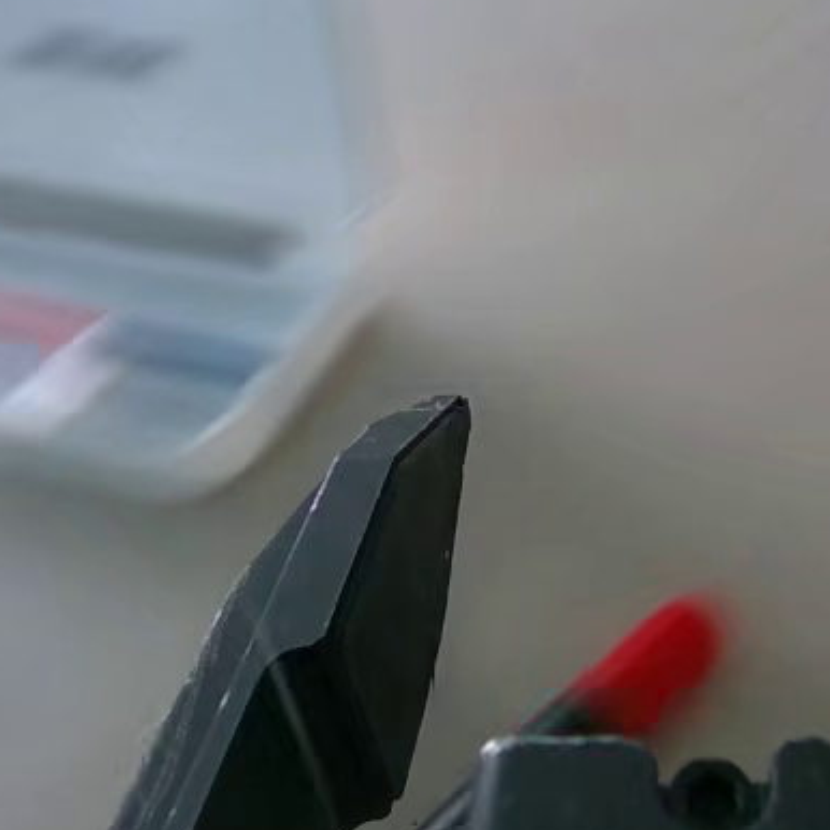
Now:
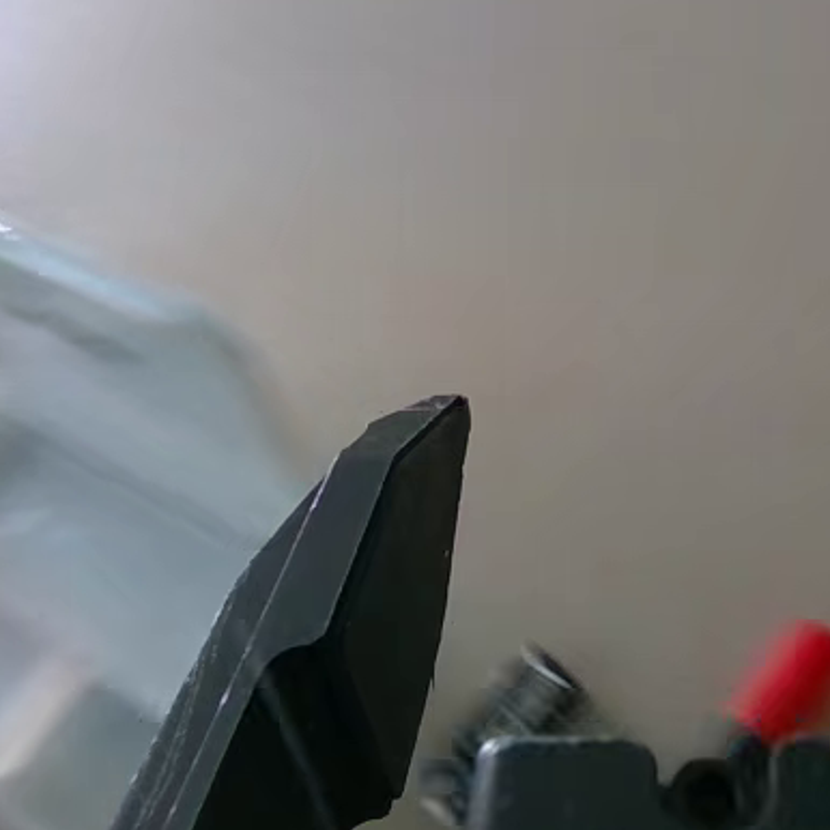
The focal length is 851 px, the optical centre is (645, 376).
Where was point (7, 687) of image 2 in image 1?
out of view
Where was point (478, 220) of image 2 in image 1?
[412, 142]
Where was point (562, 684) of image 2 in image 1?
hidden
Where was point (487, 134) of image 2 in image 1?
[444, 74]
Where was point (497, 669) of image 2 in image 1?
hidden
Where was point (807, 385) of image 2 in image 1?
[720, 320]
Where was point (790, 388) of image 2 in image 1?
[701, 320]
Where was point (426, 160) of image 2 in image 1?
[376, 88]
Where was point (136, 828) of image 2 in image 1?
on the gripper
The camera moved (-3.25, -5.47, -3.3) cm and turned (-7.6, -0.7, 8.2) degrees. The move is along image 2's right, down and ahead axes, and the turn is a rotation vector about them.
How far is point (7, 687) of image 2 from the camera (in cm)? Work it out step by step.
Match in image 1: out of view, so can't triangulate
Depth ≈ 25.1 cm
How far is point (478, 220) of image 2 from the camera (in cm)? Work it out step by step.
Match in image 1: (412, 142)
Lens distortion: small
Corrected for the turn = (412, 142) rotated by (7.6, 0.7, -8.2) degrees = (373, 54)
Parallax in y = 54 − 220 = -166 px
Pixels from centre = 54 − 376 = -322 px
Depth = (focal length × move down − pixels from centre × move ahead) ÷ parallax = (851 × (-5.47) − (-322) × (-3.3)) ÷ (-166) = (-4654.97 − 1062.6) ÷ (-166) = -5717.57 ÷ (-166) = 34.4 cm
